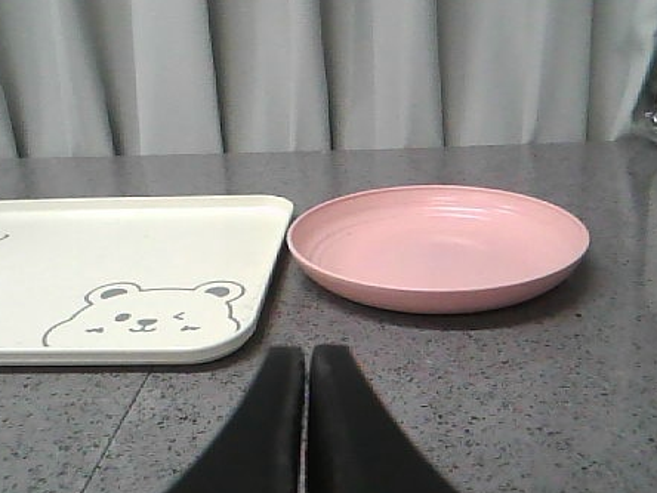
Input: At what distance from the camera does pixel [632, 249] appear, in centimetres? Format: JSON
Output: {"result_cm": 52.7}
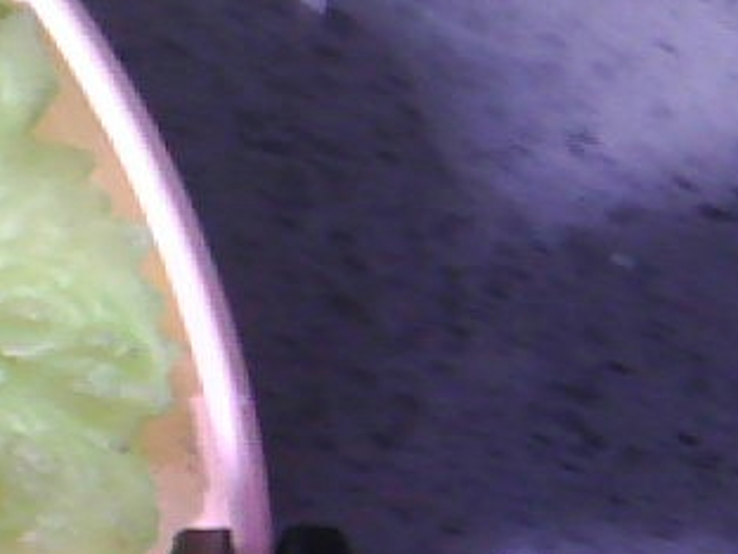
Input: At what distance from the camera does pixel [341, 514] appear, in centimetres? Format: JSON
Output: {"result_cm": 16.8}
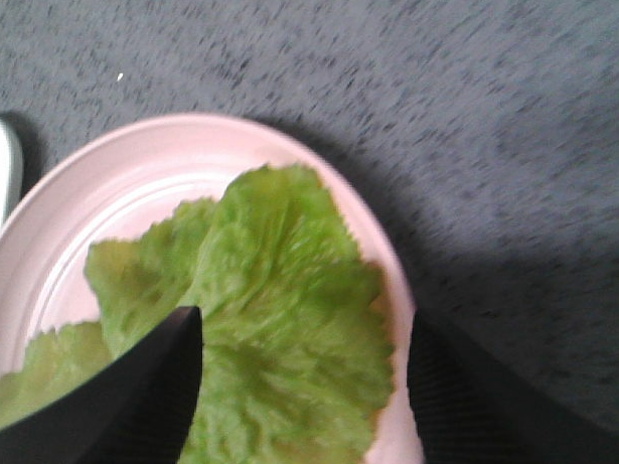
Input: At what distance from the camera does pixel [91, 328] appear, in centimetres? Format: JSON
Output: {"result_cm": 20.2}
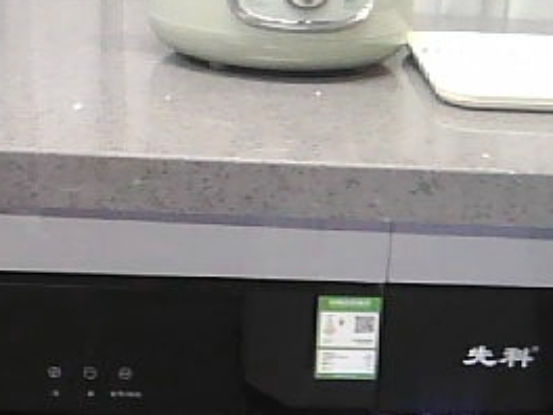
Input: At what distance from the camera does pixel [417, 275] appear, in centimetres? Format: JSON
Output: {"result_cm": 71.4}
